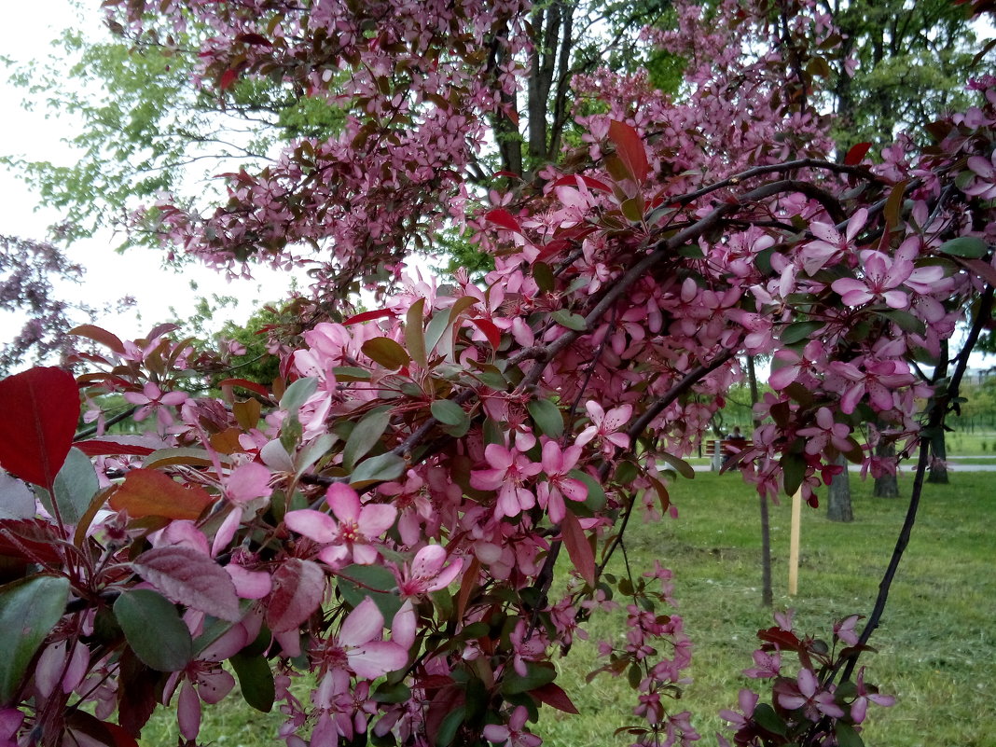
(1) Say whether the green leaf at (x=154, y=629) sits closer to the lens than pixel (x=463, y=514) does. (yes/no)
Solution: yes
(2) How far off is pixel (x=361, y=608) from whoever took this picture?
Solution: 0.354 m
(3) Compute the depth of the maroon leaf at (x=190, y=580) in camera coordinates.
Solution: 0.312 m
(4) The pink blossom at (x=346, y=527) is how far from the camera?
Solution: 0.355 m
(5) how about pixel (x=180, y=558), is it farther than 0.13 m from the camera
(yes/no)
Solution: yes
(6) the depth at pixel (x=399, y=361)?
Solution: 0.445 m
